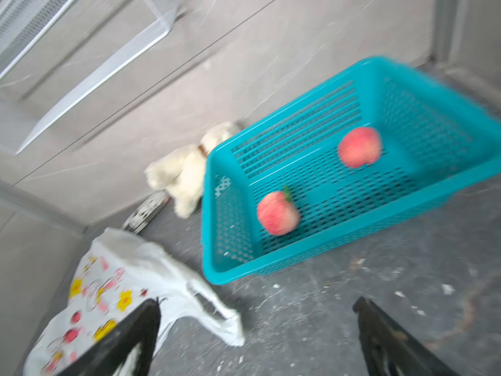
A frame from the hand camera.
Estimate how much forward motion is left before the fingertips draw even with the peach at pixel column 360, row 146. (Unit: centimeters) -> The peach at pixel column 360, row 146 is 25.8 cm ahead.
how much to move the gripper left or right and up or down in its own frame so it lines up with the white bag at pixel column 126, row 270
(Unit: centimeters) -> Move the gripper 27.2 cm to the left and 23.9 cm down.
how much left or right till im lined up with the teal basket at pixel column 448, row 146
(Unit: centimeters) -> That's 23.1 cm to the right.
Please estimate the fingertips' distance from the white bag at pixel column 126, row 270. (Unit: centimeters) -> About 43.7 cm.
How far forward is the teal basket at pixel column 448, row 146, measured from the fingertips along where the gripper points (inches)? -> It's 7.6 in.
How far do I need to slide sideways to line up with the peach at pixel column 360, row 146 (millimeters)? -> Something like 152 mm to the right.
